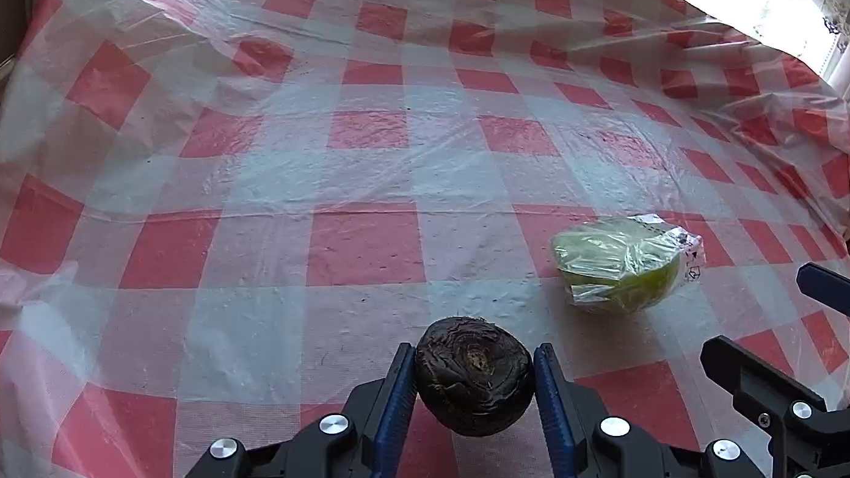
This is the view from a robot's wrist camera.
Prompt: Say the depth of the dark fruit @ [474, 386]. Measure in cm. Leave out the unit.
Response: 10.6

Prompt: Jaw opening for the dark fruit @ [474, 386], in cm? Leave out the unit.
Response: 4.0

